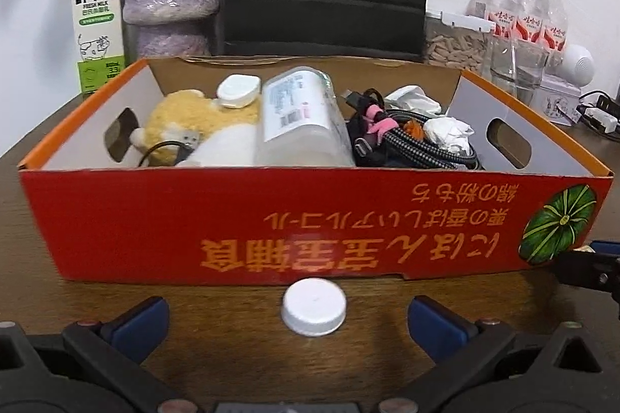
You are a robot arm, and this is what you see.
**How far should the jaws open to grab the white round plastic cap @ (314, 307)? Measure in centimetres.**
3.0 centimetres.

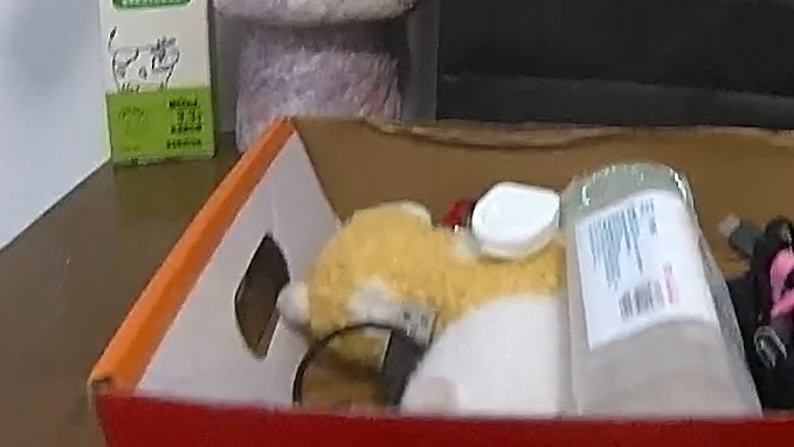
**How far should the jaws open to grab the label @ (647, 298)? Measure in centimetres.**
3.6 centimetres.

